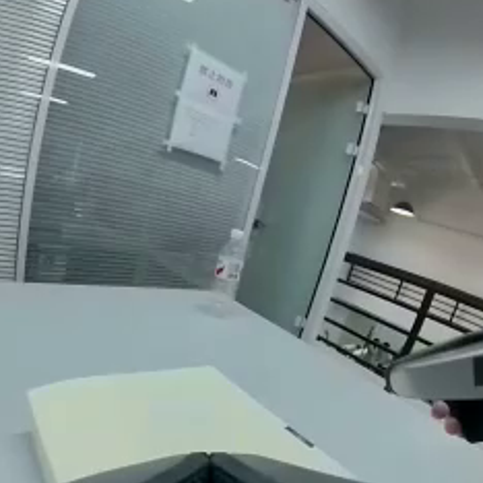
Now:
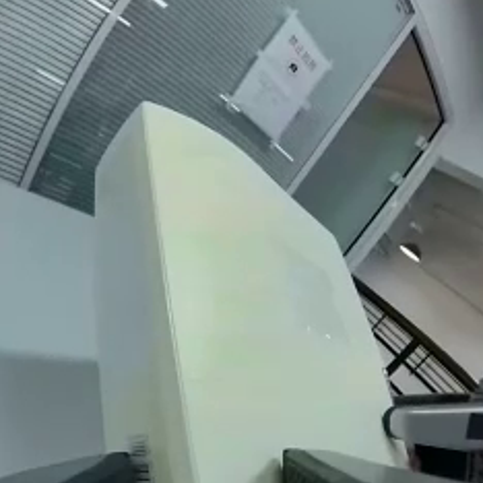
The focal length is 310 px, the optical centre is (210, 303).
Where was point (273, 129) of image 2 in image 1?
[218, 152]
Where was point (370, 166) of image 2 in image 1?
[324, 147]
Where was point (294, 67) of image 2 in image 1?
[213, 92]
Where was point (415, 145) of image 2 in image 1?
[357, 111]
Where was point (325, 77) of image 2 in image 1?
[244, 89]
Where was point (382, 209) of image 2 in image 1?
[351, 181]
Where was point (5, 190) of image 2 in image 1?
[3, 289]
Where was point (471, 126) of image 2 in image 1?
[401, 74]
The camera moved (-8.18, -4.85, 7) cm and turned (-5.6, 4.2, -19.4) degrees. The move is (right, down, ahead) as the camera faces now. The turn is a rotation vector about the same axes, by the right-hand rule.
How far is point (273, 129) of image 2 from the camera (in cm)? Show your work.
Match in image 1: (218, 152)
Lens distortion: too large to triangulate
Depth by eye ≈ 126.0 cm
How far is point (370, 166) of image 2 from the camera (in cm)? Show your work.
Match in image 1: (324, 147)
Lens distortion: too large to triangulate
Depth by eye ≈ 191.0 cm
